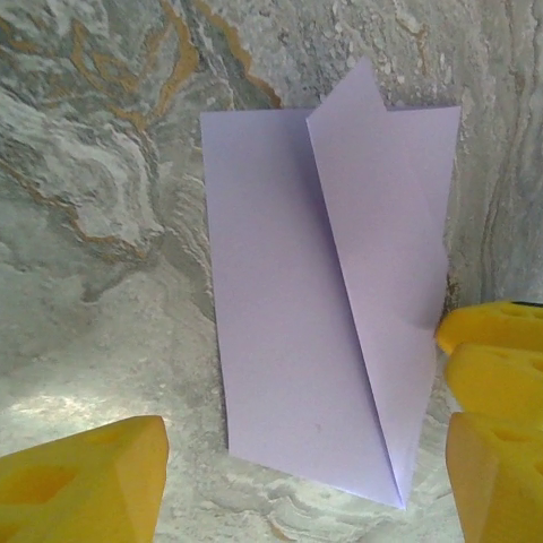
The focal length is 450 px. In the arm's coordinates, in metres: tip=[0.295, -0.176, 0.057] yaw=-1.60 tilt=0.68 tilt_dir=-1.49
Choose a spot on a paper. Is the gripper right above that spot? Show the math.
Paper: at (316, 328)
Where the gripper would land: (208, 352)
Gap right in the picture ≈ 0.039 m
Gap up in the picture ≈ -0.006 m, after correcting for the viewing angle (in raw pixels, the point is above the landing spot)
Picture right, in the arm's axes = (cos(yaw), sin(yaw)) = (cos(-1.60), sin(-1.60)) = (-0.029, -1.000)
Picture up, in the arm's axes = (-sin(yaw), cos(yaw)) = (1.000, -0.029)
Move = gap right × picture right + gap up × picture up = 0.039 × (-0.029, -1.000) + (-0.006) × (1.000, -0.029) = (-0.007, -0.039) m
Target = tip + move = (0.295, -0.176) + (-0.007, -0.039) = (0.288, -0.215) m
Distance to move = √((-0.007)² + (-0.039)²) = 0.040 m
Lined up (within 0.02 m)? 0.040 ≥ 0.02, so no
